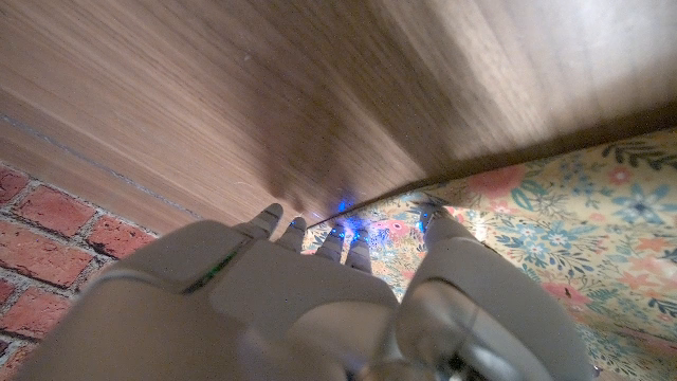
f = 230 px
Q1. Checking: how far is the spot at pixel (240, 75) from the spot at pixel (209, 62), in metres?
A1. 0.013 metres

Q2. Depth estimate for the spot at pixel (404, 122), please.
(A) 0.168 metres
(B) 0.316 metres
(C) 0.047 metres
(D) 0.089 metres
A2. (D) 0.089 metres

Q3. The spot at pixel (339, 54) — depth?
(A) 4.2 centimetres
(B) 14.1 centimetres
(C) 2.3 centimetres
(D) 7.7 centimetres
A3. (D) 7.7 centimetres

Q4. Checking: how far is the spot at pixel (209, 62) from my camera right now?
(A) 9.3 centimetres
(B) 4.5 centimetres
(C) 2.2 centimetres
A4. (A) 9.3 centimetres

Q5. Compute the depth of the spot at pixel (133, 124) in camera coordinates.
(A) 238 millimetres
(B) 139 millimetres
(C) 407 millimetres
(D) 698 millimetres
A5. (B) 139 millimetres

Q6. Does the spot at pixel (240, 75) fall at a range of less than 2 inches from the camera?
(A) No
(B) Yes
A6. (A) No

